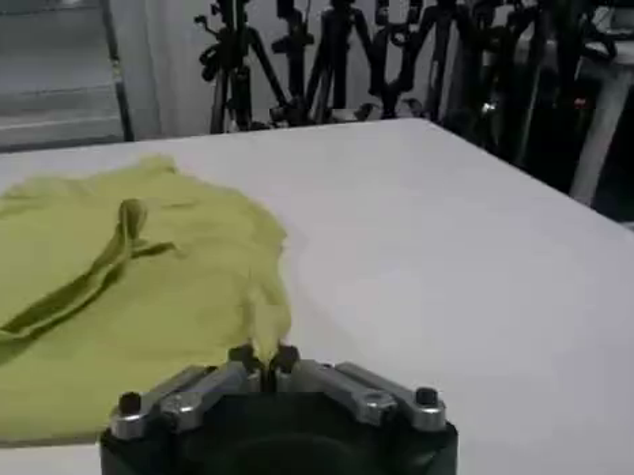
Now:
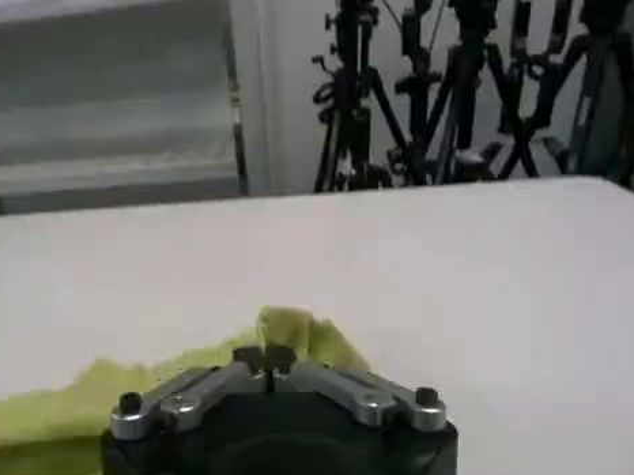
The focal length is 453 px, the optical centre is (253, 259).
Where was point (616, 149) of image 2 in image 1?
[460, 107]
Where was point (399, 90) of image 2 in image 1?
[276, 50]
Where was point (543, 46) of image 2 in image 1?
[403, 16]
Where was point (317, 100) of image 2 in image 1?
[204, 60]
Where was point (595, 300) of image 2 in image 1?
[398, 200]
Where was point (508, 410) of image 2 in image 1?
[315, 273]
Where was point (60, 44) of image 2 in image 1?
out of view
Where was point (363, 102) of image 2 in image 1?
[245, 61]
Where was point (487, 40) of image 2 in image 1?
[353, 5]
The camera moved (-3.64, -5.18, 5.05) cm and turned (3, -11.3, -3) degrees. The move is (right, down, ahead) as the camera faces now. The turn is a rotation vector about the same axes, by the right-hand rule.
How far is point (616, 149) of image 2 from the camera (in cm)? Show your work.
Match in image 1: (460, 107)
Lens distortion: too large to triangulate
Depth by eye: about 96.2 cm
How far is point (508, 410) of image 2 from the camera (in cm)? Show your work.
Match in image 1: (315, 273)
Lens distortion: small
Corrected for the turn = (315, 273) rotated by (-3, 11.3, 3) degrees = (409, 304)
Shift in y = 304 - 410 = -106 px
Pixels from centre = 304 - 259 = 45 px
Depth = (focal length * move down - pixels from centre * move ahead) / shift = (453 * (-5.18) - 45 * 5.05) / (-106) = (-2346.54 - 227.25) / (-106) = -2573.79 / (-106) = 24.3 cm
